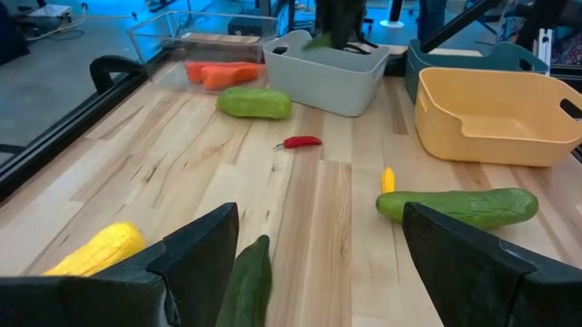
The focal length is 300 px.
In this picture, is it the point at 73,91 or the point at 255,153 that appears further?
the point at 73,91

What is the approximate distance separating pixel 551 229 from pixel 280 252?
0.981ft

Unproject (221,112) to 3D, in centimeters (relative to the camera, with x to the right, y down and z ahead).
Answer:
(-12.1, -9.1, 49.4)

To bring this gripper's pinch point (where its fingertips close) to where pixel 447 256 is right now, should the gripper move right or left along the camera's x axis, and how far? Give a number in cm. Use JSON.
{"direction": "right", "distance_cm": 3.2}

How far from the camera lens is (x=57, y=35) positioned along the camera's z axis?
3.206 m

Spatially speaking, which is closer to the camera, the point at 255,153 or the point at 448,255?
the point at 448,255

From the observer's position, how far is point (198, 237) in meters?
0.076

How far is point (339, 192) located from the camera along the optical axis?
360 millimetres

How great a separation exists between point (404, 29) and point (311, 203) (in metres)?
3.684

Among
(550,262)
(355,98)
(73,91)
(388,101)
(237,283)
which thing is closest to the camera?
(550,262)

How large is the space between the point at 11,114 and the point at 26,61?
3.399 feet

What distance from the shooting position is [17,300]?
0.036 metres

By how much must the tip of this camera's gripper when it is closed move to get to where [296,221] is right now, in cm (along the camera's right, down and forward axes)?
(-0.8, 4.1, 21.6)

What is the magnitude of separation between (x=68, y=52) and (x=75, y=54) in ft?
0.364

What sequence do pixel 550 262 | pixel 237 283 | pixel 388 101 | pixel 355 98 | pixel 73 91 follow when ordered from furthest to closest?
pixel 73 91 > pixel 388 101 > pixel 355 98 > pixel 237 283 > pixel 550 262

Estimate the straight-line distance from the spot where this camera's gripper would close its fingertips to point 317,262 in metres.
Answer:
0.193

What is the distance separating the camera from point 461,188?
14.45 inches

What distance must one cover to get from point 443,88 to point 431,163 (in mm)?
139

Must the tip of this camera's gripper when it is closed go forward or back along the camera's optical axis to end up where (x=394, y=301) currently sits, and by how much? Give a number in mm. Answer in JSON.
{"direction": "forward", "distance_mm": 150}

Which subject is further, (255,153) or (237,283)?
(255,153)

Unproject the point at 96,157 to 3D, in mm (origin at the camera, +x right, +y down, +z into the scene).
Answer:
(-270, -13, 400)

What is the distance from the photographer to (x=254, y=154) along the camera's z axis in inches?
16.20

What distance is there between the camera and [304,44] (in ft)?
1.917

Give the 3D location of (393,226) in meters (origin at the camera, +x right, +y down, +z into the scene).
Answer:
(0.109, 0.066, 0.322)

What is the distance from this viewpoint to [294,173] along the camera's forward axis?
1.258 feet

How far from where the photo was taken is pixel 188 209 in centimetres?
33.5

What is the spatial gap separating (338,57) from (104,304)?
1.923ft
